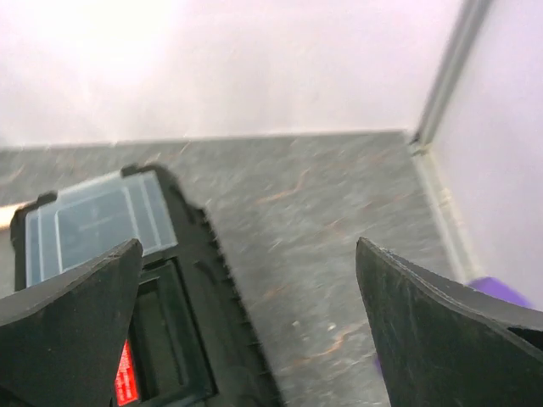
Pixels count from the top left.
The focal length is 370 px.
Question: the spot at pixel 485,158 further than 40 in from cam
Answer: No

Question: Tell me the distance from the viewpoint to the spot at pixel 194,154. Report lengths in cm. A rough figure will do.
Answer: Close to 70 cm.

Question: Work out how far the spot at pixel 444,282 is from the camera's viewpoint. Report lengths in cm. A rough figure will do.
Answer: It's roughly 10 cm from the lens.

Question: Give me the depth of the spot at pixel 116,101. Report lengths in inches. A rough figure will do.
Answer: Roughly 26 in from the viewpoint.

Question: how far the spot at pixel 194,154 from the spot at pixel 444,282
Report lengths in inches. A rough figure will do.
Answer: Straight line: 25 in.

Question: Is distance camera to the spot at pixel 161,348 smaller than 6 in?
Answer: No

